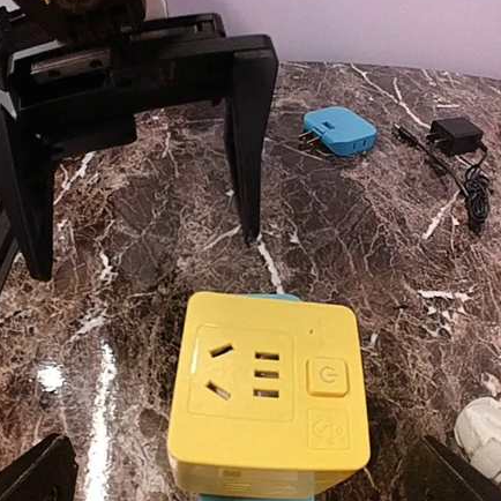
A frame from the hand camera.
To swap the black adapter near (455, 135) and the blue plug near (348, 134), which way should someone at the camera slide the black adapter near (455, 135), right or left?
Left.

Leave the rightmost of the two items and take the other. Which one gets taken, the blue plug or the yellow adapter near (268, 418)?
The yellow adapter.

Suppose the yellow adapter near (268, 418) and the black adapter near (455, 135) traded spots. Would the yellow adapter near (268, 418) then be farther from the camera than the black adapter near (455, 135)?
Yes.

If the frame were rotated by two half-turns, where would the black adapter near (455, 135) sit relative to the yellow adapter near (268, 418), left or right?
Right.

If a waterline drawn on the image rose steadily from its bottom edge, which of the blue plug or the yellow adapter near (268, 418) would it reach last?
The blue plug.

